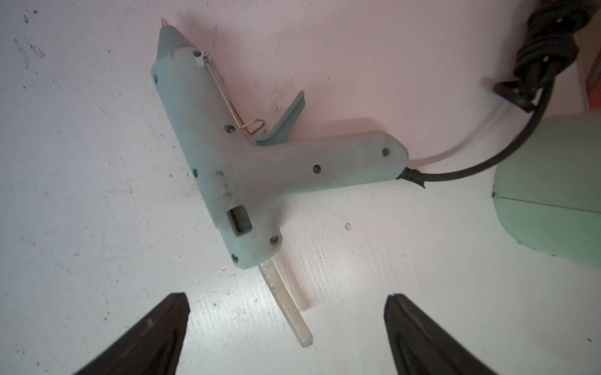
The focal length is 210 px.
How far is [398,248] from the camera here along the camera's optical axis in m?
0.181

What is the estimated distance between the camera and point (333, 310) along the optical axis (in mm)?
187

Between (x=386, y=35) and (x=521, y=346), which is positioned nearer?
(x=386, y=35)

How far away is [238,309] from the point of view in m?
0.187

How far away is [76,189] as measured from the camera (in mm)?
177

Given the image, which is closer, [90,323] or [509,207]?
[509,207]

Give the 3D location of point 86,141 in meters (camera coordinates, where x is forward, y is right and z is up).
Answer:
(0.174, -0.168, 0.035)

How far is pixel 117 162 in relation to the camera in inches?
6.90

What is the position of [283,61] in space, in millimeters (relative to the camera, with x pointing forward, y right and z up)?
(168, -5, 94)

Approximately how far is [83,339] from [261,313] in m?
0.162

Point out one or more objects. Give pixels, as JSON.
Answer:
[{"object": "clear glue stick", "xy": [285, 305]}]

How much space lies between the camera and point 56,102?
0.171 metres

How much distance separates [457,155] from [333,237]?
0.121 metres

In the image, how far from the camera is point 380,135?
0.499 feet

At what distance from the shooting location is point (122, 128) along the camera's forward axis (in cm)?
17.3

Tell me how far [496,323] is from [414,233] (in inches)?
4.28

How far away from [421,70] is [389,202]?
10.3cm
